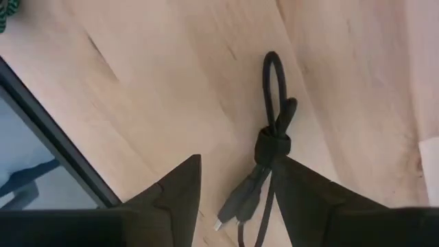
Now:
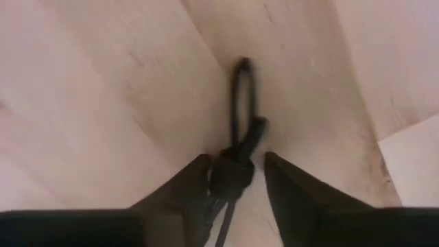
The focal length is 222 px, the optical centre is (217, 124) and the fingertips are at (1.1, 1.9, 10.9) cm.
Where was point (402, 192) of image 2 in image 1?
[430, 187]
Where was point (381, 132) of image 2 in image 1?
[423, 134]
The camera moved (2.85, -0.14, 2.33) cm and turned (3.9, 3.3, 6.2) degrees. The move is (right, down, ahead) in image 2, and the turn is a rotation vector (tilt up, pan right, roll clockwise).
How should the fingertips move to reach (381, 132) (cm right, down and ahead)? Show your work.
Match in image 1: (423, 134)
Lens distortion: small
Corrected for the turn = (423, 134) rotated by (-3.9, -3.3, -6.2) degrees = (401, 128)
Shift in x = 401 - 381 = 20 px
Pixels from centre = 401 - 217 = 184 px
Depth = (focal length * move right - pixels from centre * move ahead) / shift = (222 * 2.85 - 184 * 2.33) / 20 = (632.7 - 428.72) / 20 = 203.98 / 20 = 10.2 cm
Right of the camera = (x - centre x) * depth / focal length = (381 - 217) * 10.2 / 222 = 7.5 cm
Down from the camera = (y - centre y) * depth / focal length = (132 - 124) * 10.2 / 222 = 0.4 cm
Offset = (right, down, depth) - fingertips = (7.5, 0.4, 10.2) - (1.1, 1.9, 10.9) = (6.4, -1.5, -0.7) cm
Between the fingers? no
